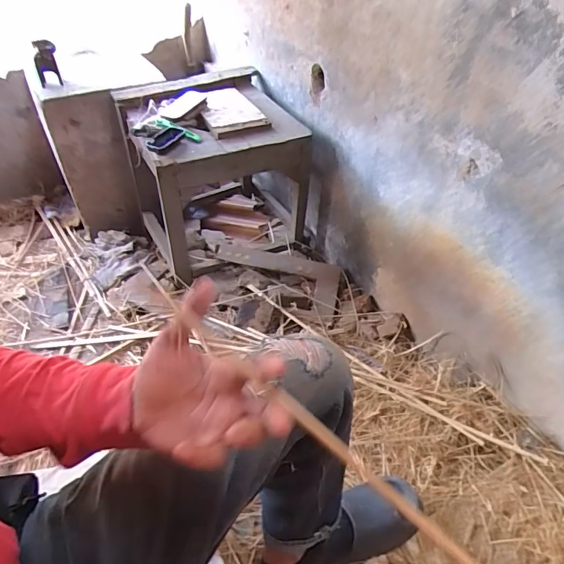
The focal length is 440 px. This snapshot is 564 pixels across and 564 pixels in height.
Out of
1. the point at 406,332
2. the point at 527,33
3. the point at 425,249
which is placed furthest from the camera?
the point at 406,332

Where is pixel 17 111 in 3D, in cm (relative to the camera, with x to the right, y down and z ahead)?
(-99.5, -64.2, 164.5)

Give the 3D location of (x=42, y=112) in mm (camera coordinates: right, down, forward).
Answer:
(-701, -496, 1283)

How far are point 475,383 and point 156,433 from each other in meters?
0.839

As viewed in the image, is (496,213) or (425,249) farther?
(425,249)

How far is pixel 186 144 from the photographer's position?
113.5cm

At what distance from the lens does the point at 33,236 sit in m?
1.543

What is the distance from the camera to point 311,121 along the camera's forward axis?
1213mm

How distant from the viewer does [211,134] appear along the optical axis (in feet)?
3.883

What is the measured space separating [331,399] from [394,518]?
436mm

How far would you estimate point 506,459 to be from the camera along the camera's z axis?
0.906 meters

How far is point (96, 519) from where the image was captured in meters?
0.450

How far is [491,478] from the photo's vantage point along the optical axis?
88.3cm

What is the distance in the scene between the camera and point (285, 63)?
1288 millimetres

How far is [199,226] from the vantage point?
5.356 feet

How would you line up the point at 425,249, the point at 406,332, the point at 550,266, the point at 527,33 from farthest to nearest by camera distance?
the point at 406,332, the point at 425,249, the point at 550,266, the point at 527,33

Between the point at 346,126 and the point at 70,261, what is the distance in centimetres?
94.5

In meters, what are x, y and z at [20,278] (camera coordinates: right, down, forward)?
(-0.811, -0.010, 1.356)

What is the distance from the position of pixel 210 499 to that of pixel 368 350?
770 millimetres

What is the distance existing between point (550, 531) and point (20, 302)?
1395mm

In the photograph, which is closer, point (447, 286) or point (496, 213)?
point (496, 213)

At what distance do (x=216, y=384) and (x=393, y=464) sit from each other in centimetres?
71.1

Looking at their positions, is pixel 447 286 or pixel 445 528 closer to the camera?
pixel 445 528
